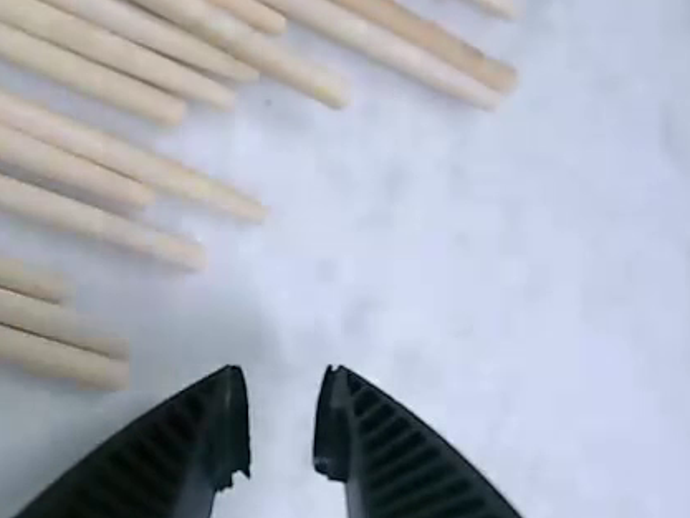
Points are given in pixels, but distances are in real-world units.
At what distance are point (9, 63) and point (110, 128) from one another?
2.0 cm

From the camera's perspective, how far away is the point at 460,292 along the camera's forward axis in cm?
16.2

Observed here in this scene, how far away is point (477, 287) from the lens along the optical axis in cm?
16.3

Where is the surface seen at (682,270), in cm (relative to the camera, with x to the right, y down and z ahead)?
(7.9, 0.3, 18.1)

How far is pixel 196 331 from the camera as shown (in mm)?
143

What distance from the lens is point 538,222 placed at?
0.169 metres

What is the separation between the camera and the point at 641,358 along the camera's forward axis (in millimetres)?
176

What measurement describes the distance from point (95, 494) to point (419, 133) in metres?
0.100

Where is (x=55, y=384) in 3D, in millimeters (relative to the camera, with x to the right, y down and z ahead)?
(-53, 23, 133)

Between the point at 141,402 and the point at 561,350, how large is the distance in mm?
93

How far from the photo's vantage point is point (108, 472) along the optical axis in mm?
101

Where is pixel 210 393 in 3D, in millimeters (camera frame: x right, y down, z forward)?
(-23, 23, 124)

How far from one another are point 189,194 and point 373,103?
0.044m

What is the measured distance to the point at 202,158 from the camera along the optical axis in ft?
0.479

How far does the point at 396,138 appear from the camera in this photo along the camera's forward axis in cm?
16.0

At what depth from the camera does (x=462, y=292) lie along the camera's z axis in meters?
0.162

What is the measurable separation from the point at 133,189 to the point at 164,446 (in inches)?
1.95

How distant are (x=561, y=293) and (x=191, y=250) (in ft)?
0.274
